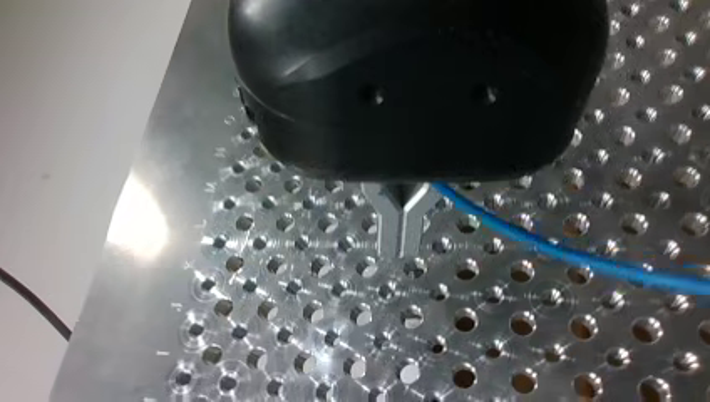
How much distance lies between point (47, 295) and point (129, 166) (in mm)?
75

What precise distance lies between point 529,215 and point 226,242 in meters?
0.13

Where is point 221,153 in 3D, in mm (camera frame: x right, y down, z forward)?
(-69, -30, 256)

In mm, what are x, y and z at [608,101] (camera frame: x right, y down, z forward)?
(105, -47, 215)

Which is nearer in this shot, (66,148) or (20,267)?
(20,267)

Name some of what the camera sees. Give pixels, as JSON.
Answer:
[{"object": "blue cable", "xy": [568, 252]}]

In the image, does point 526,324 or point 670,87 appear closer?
point 526,324

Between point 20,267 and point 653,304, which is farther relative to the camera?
point 20,267

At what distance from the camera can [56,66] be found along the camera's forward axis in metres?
0.33

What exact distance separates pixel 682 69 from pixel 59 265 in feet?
0.98

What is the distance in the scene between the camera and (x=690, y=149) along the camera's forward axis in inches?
7.74

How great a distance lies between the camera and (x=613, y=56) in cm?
22.3

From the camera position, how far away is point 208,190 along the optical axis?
0.25m

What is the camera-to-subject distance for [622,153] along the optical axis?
0.20 metres

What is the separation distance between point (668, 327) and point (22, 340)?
0.881ft

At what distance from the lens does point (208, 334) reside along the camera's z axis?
21.2 cm

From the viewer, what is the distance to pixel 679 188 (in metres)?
0.19

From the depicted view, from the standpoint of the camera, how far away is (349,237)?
8.54 inches
